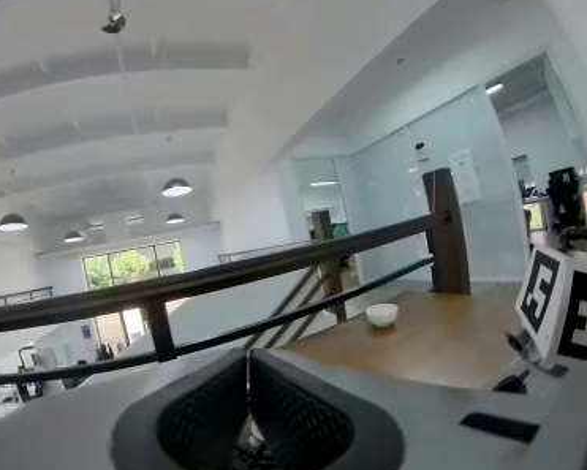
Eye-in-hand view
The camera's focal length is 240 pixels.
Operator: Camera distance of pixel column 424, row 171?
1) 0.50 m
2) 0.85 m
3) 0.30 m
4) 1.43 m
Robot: 4
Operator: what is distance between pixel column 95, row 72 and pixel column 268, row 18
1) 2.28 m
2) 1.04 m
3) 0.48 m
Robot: 1
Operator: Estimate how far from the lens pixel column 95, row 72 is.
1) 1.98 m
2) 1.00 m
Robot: 1
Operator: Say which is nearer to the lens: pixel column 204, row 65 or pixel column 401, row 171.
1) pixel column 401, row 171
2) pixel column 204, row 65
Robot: 2
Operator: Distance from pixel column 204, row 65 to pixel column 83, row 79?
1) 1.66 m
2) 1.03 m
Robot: 1
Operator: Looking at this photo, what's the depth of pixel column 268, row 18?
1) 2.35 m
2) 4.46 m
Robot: 1
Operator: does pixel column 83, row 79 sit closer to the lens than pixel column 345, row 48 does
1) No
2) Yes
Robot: 1
